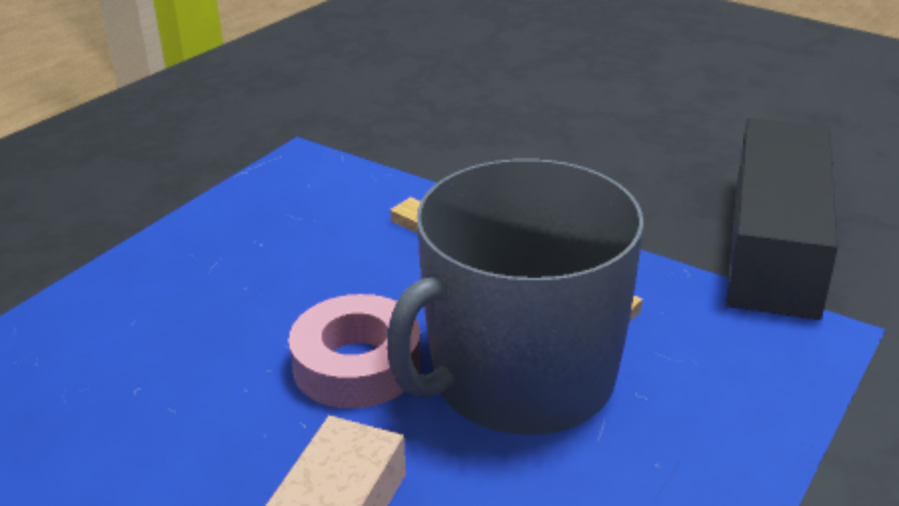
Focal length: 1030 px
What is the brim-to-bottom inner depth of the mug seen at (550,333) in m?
0.081
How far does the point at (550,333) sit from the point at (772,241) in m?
0.150
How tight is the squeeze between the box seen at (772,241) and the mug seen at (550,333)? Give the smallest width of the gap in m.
0.069
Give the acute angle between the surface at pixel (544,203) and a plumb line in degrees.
2
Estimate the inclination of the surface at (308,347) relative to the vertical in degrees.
90
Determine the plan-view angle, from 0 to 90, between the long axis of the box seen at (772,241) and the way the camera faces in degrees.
16
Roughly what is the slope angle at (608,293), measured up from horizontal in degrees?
88
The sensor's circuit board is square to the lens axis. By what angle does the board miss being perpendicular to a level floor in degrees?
34
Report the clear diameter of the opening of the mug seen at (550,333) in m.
0.095
